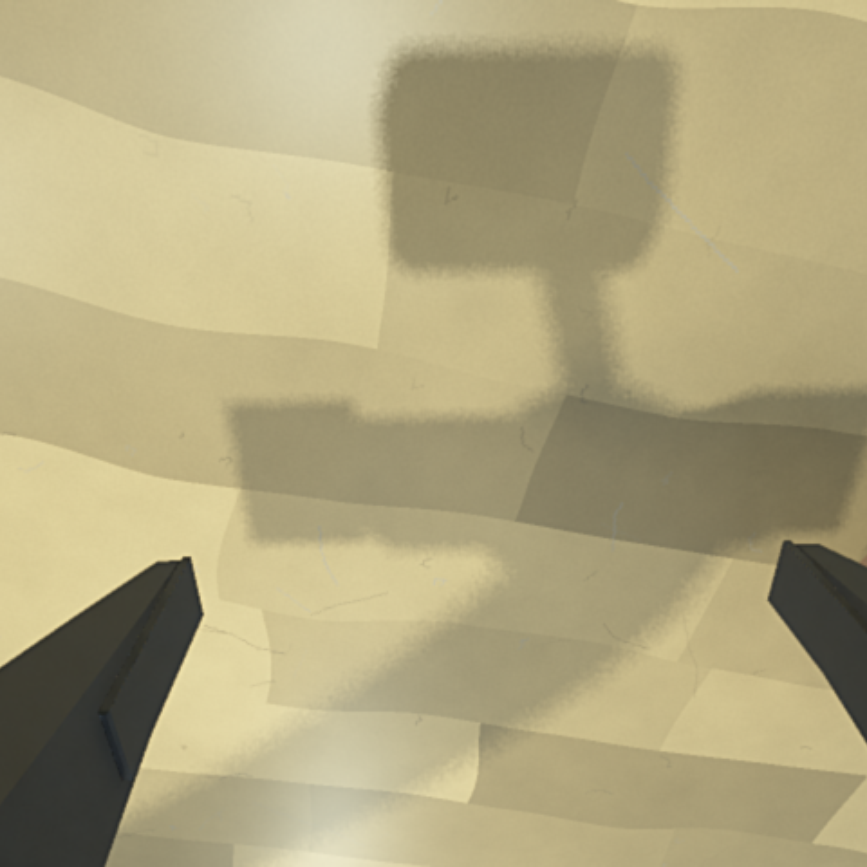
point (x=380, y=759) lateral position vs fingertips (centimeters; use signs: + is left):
2.5
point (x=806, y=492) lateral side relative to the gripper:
right
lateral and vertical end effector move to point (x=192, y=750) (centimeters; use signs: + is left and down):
[9.4, 13.8]
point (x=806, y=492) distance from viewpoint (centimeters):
18.1
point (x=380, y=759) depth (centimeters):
23.4
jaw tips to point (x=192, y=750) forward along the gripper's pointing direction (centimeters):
7.6
